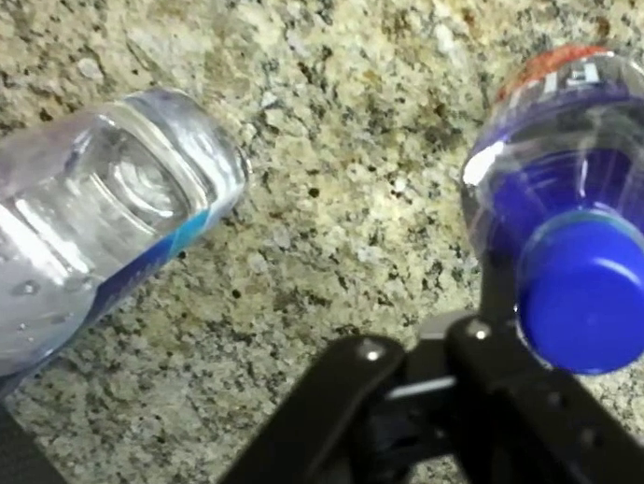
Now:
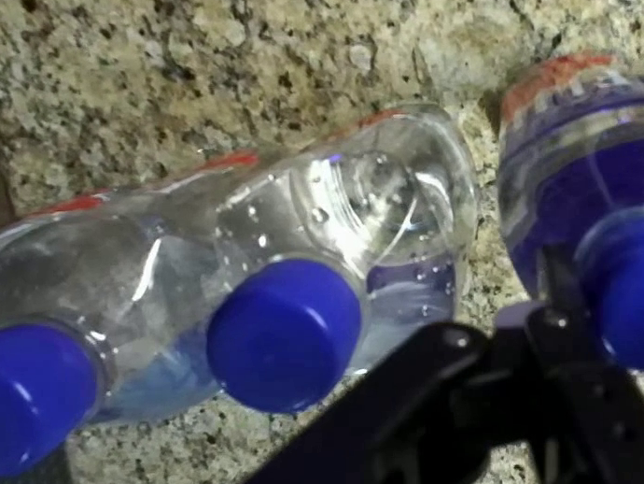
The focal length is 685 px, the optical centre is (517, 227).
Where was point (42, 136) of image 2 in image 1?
out of view
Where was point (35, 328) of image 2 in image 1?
out of view
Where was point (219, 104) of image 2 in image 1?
hidden
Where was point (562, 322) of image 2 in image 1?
on the gripper
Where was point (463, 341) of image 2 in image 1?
on the gripper
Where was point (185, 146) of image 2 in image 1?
hidden
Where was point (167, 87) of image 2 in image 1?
out of view
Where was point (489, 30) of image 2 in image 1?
out of view
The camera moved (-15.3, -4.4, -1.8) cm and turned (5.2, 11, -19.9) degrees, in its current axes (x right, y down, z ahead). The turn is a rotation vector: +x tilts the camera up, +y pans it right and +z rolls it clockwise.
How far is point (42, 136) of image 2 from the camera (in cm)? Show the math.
Same point in image 1: out of view, so can't triangulate
Depth ≈ 31.3 cm
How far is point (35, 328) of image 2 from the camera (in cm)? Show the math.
Same point in image 1: out of view, so can't triangulate
Depth ≈ 16.1 cm
